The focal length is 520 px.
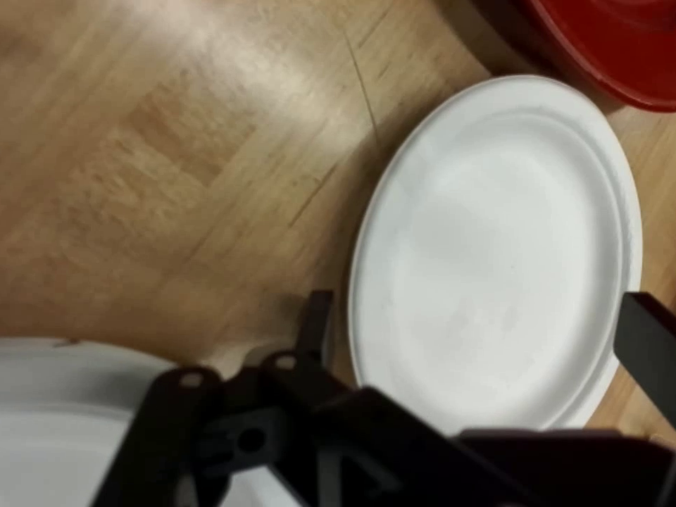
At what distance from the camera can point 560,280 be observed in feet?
0.70

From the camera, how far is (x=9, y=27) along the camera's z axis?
0.385 ft

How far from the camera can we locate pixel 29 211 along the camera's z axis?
0.12 meters

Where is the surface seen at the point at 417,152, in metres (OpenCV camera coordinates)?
(0.024, -0.031, 0.156)

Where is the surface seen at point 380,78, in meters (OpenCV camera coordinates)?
(0.014, -0.055, 0.162)

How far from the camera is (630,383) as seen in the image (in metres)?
0.26

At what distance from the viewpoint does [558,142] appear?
0.632 feet

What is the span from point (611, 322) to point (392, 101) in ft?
0.46

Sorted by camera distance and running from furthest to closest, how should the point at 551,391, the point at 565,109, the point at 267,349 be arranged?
the point at 551,391, the point at 565,109, the point at 267,349

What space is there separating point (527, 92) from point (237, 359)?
0.13 m

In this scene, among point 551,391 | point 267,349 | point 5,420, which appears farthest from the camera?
point 551,391

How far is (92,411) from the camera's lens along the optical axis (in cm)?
12.0

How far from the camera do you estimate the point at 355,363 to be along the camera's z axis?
0.15 meters

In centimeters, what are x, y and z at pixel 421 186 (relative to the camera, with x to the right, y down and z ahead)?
(2.7, -2.2, 16.6)

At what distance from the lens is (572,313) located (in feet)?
0.72

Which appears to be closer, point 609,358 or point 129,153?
point 129,153

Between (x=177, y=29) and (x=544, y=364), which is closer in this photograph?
(x=177, y=29)

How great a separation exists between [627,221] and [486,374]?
0.09 m

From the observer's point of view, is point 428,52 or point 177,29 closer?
point 177,29

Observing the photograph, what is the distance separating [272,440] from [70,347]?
0.160ft

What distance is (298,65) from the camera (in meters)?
0.15

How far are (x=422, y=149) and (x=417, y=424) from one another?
0.09m

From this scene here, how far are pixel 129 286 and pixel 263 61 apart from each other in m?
0.07
